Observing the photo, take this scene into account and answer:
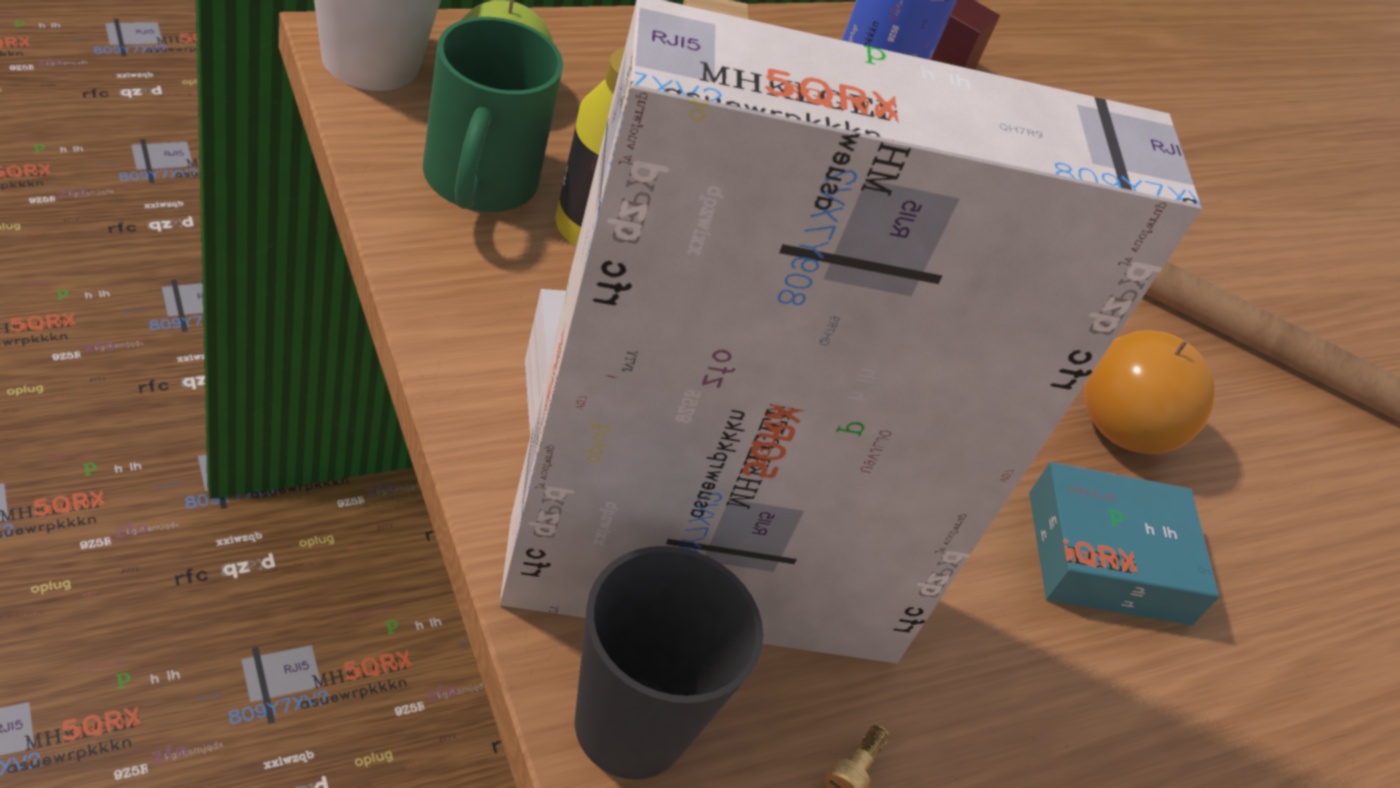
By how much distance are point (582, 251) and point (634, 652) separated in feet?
0.66

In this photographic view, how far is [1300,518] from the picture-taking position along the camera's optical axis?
0.82 meters

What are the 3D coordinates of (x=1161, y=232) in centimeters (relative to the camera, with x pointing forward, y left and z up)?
(47.8, -15.7, 5.5)

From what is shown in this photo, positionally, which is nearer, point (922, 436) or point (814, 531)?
point (922, 436)

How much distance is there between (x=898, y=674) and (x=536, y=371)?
0.770 feet

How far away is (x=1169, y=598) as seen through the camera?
0.73m

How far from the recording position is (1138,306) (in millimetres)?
918

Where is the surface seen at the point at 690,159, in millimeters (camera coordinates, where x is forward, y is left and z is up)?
(457, 3, 76)

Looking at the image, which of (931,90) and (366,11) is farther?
(366,11)

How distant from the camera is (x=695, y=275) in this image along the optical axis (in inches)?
19.52

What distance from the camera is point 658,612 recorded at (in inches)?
24.11

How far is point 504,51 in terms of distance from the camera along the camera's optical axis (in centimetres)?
82.2

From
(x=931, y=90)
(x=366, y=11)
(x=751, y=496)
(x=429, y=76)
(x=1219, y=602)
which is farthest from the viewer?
(x=429, y=76)

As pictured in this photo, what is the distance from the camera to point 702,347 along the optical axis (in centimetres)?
52.3

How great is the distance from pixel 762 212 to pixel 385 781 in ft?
3.93

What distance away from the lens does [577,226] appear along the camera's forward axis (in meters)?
0.82

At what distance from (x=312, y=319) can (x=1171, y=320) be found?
943 millimetres
